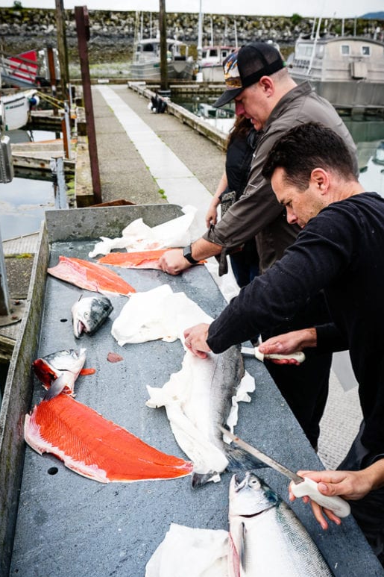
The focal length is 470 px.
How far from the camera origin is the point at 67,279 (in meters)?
3.49

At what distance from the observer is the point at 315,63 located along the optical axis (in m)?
28.7

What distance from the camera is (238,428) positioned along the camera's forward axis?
222cm

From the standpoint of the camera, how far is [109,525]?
5.61 feet

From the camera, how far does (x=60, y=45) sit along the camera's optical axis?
18264 mm

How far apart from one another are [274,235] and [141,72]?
35939 millimetres

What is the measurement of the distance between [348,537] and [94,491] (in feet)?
3.17

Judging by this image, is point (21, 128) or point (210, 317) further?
point (21, 128)

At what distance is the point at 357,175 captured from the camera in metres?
2.54

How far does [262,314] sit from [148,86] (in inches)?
1271

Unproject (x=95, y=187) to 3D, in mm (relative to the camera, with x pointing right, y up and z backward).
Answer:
(-1457, 1512, -7037)

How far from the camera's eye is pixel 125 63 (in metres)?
47.3

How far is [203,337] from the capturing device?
239cm

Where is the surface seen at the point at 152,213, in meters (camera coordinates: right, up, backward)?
(-0.37, 0.71, -4.41)

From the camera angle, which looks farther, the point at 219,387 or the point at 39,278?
the point at 39,278

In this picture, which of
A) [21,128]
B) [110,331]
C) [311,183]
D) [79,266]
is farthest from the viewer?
[21,128]

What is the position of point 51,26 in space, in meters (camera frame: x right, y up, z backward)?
(-15.95, 29.78, -53.17)

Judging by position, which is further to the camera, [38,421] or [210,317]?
[210,317]

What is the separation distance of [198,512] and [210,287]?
1997 mm

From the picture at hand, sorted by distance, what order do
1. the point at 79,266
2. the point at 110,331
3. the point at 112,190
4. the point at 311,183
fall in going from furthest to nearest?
the point at 112,190, the point at 79,266, the point at 110,331, the point at 311,183

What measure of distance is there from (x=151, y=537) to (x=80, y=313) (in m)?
1.54

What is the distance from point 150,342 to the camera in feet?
9.41

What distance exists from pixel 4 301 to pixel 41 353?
2688mm
